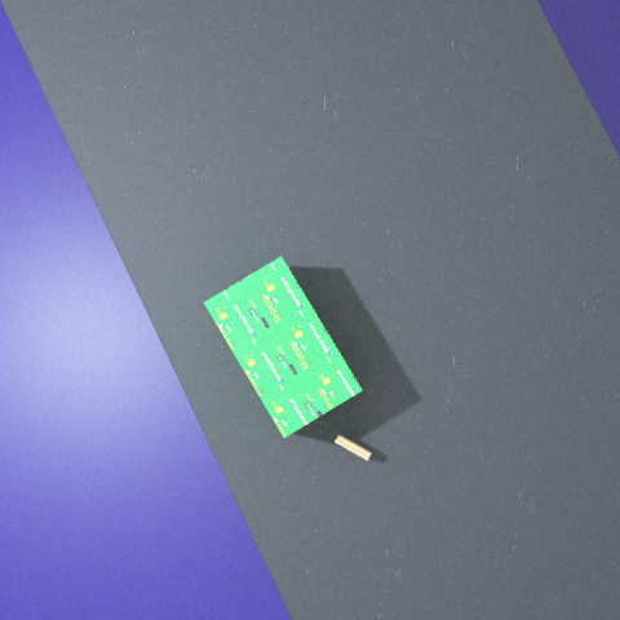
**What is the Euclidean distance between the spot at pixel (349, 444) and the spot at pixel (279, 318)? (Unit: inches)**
8.3

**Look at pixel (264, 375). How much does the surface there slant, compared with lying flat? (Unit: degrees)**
0

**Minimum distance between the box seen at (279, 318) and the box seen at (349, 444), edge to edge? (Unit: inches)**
1.5

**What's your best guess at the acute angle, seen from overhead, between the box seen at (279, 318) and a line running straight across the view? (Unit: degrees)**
59

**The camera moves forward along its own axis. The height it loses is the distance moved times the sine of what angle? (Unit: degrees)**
84

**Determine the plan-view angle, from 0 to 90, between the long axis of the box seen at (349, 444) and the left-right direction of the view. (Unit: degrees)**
30

